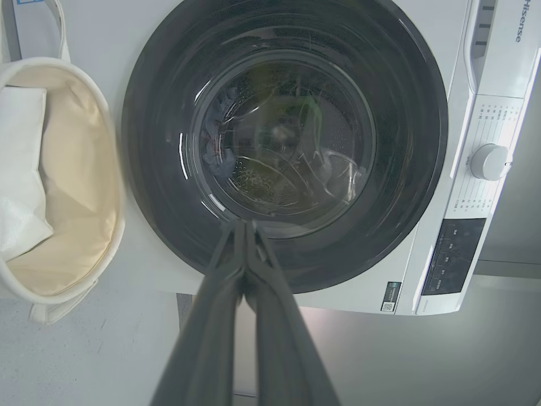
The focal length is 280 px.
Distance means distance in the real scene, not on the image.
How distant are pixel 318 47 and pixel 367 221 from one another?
0.271 metres

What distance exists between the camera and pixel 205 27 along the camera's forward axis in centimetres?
37.1

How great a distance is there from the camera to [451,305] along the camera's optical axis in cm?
55.5

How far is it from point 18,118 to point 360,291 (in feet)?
1.922

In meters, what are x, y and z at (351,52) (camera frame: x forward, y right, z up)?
(0.383, 0.111, 0.207)

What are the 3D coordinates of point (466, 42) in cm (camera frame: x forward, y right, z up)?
(38.4, 27.1, 22.3)

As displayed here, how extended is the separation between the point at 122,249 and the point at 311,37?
50.0cm

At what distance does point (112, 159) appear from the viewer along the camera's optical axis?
417 millimetres

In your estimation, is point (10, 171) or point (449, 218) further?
point (449, 218)

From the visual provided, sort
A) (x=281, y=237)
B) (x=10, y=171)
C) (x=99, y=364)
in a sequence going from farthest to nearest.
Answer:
(x=99, y=364) > (x=281, y=237) > (x=10, y=171)

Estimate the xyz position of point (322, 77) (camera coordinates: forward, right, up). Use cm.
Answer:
(41.8, 7.7, 18.9)

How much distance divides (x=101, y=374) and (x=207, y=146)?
2.599ft

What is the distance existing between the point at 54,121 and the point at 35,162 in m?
0.066

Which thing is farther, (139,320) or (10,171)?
(139,320)

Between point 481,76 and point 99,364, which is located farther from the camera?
point 99,364

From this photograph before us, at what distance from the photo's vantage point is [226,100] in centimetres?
44.4

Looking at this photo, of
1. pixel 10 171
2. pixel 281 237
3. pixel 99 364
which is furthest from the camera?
pixel 99 364

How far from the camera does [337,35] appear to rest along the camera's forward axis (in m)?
0.375

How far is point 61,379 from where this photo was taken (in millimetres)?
625

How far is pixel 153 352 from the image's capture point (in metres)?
1.149

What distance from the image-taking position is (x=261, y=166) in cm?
48.3

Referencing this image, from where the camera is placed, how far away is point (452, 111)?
425 millimetres

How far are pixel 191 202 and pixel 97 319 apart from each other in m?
0.571
